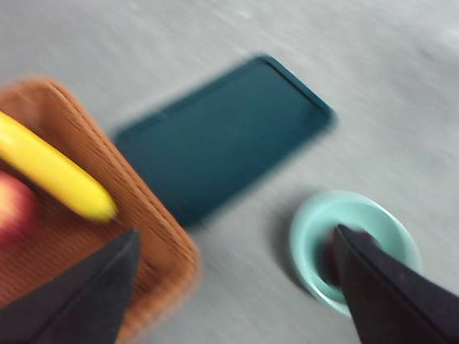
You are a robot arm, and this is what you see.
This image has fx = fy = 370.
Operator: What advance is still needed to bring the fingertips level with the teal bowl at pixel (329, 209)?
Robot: 26.5 centimetres
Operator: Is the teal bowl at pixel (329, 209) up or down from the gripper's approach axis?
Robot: down
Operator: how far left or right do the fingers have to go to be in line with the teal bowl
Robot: 10.1 centimetres right
